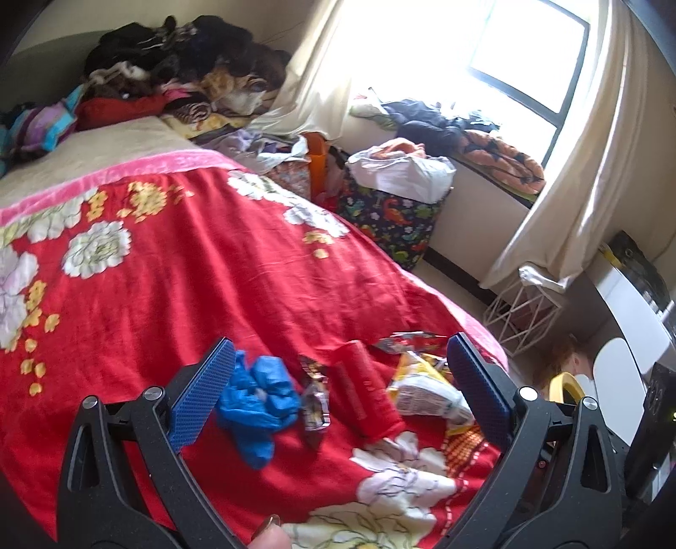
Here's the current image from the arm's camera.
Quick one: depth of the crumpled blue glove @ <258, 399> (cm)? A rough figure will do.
15 centimeters.
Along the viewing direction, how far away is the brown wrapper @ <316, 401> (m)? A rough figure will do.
0.17 meters.
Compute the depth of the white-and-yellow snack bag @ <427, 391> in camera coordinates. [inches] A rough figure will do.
8 inches.
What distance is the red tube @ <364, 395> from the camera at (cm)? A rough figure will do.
20 centimeters.
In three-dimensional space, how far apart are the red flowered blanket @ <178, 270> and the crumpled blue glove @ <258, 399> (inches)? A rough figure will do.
7 inches.
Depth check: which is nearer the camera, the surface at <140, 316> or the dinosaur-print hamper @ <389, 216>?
The surface at <140, 316>.
